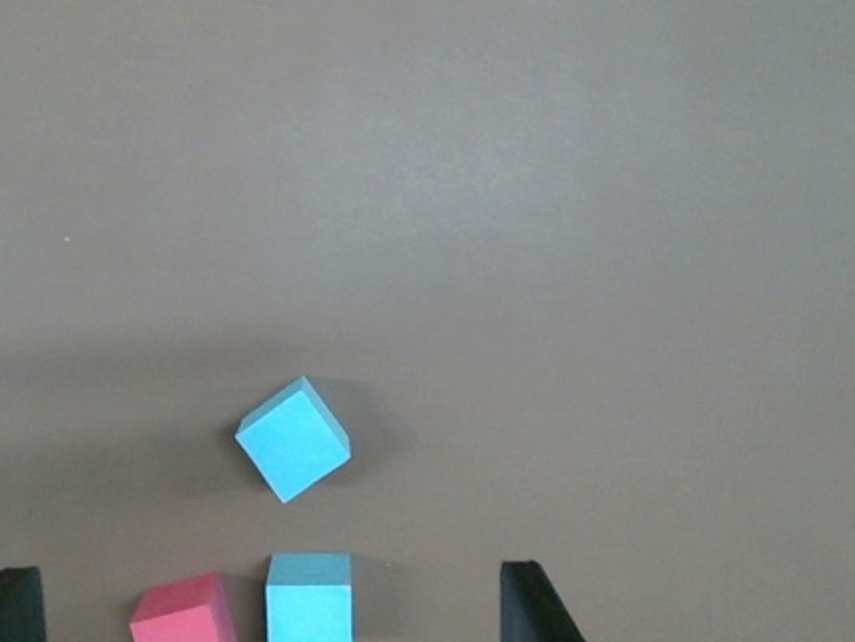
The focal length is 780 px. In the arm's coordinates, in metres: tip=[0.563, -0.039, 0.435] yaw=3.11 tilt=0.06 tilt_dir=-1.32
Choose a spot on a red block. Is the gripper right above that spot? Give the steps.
Red block: at (185, 634)
Going straight down, the gripper lands at: (316, 336)
Offset right in the picture ≈ -0.096 m
Offset up in the picture ≈ -0.210 m
Picture right, in the arm's axes = (cos(yaw), sin(yaw)) = (cos(3.11), sin(3.11)) = (-1.000, 0.032)
Picture up, in the arm's axes = (-sin(yaw), cos(yaw)) = (-0.032, -1.000)
Move = offset right × picture right + offset up × picture up = -0.096 × (-1.000, 0.032) + (-0.210) × (-0.032, -1.000) = (0.103, 0.207) m
New position = tip + move = (0.563, -0.039) + (0.103, 0.207) = (0.666, 0.168) m
Distance to move = √(0.103² + 0.207²) = 0.231 m
Lined up (within 0.02 m)? 0.231 ≥ 0.02, so no
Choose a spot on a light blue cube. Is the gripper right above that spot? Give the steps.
Light blue cube: at (310, 584)
Going straight down, the gripper lands at: (316, 336)
Offset right in the picture ≈ -0.006 m
Offset up in the picture ≈ -0.176 m
Picture right, in the arm's axes = (cos(yaw), sin(yaw)) = (cos(3.11), sin(3.11)) = (-1.000, 0.032)
Picture up, in the arm's axes = (-sin(yaw), cos(yaw)) = (-0.032, -1.000)
Move = offset right × picture right + offset up × picture up = -0.006 × (-1.000, 0.032) + (-0.176) × (-0.032, -1.000) = (0.012, 0.176) m
New position = tip + move = (0.563, -0.039) + (0.012, 0.176) = (0.575, 0.137) m
Distance to move = √(0.012² + 0.176²) = 0.176 m
Lined up (within 0.02 m)? 0.176 ≥ 0.02, so no
